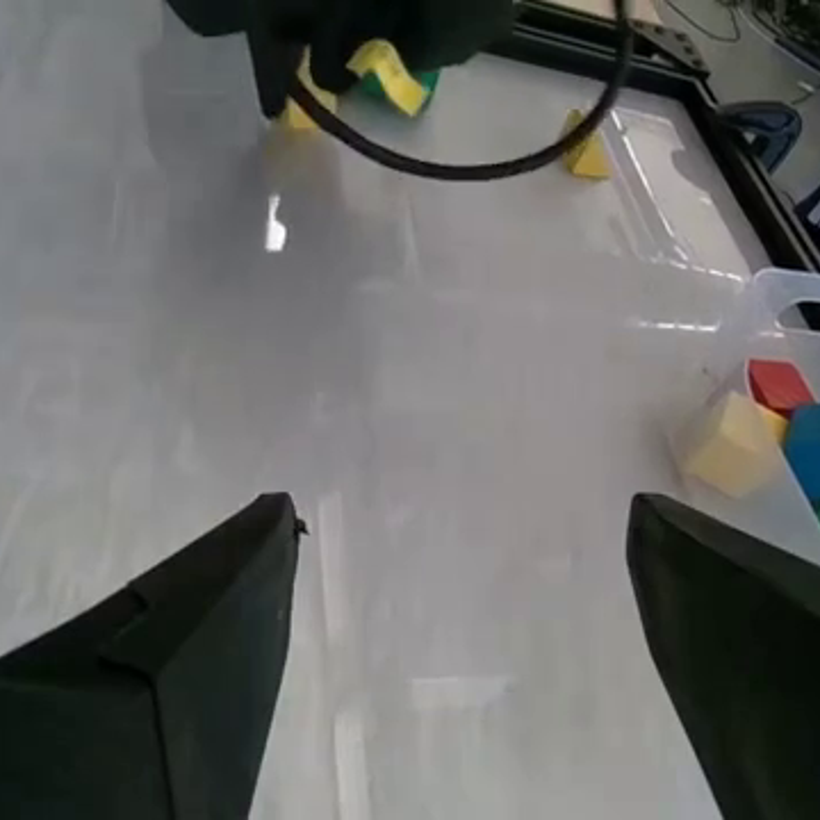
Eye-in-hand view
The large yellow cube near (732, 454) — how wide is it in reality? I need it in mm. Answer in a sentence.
From the image, the width of the large yellow cube near (732, 454) is estimated at 39 mm.
